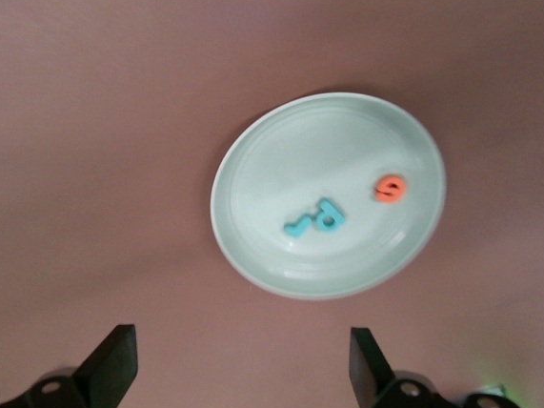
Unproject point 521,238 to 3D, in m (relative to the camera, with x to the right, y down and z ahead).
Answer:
(0.255, 0.036, 0.374)

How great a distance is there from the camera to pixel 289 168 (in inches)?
12.54

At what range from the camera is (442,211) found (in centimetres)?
35.3

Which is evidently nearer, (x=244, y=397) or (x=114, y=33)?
(x=114, y=33)

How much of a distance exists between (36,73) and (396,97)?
278mm

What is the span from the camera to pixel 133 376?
14.9cm

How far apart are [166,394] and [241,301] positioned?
18.5 cm

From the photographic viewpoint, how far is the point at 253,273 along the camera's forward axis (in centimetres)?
35.1

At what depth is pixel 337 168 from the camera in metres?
0.321

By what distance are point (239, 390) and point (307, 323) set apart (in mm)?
142

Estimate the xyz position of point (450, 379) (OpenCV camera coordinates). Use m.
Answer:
(0.237, 0.234, 0.488)

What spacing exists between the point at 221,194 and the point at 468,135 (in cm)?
21.7

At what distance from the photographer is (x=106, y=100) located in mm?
285

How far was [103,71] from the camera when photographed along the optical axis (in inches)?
10.79

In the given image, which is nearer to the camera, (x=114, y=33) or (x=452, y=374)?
(x=114, y=33)

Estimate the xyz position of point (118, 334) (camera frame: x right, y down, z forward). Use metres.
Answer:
(-0.058, 0.049, 0.138)

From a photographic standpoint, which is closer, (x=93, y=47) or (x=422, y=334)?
(x=93, y=47)

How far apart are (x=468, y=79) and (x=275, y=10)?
6.34 inches

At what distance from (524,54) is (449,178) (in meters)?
0.112

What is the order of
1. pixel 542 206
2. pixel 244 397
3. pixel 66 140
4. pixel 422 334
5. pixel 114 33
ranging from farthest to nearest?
1. pixel 244 397
2. pixel 422 334
3. pixel 542 206
4. pixel 66 140
5. pixel 114 33

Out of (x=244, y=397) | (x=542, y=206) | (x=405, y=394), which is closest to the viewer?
(x=405, y=394)

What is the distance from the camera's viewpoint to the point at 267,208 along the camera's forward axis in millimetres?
337

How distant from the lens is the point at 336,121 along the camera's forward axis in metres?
0.299
